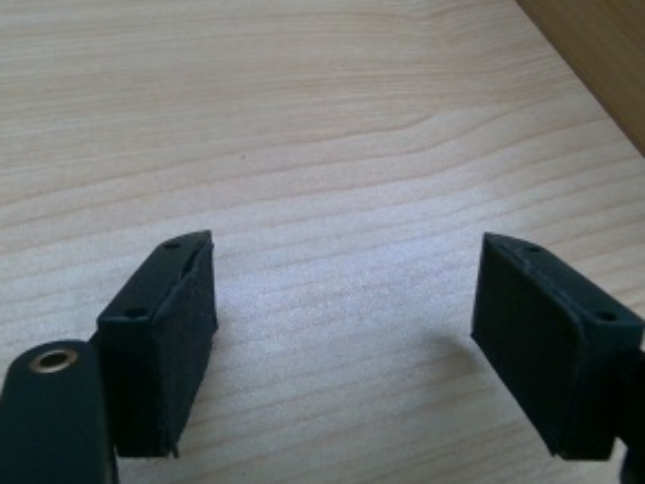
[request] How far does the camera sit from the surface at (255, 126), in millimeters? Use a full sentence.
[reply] From the viewpoint of this photo, the surface at (255, 126) is 140 millimeters away.
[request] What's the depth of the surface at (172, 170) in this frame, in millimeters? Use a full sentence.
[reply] The camera is separated from the surface at (172, 170) by 129 millimeters.
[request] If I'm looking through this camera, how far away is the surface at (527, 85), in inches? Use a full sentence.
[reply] The surface at (527, 85) lies at roughly 6.4 inches from the camera.
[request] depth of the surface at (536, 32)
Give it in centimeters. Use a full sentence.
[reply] From the viewpoint of this photo, the surface at (536, 32) is 17.8 centimeters away.
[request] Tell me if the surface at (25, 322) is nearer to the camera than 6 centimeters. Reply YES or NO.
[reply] NO
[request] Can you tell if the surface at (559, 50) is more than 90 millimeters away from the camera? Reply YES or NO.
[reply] YES
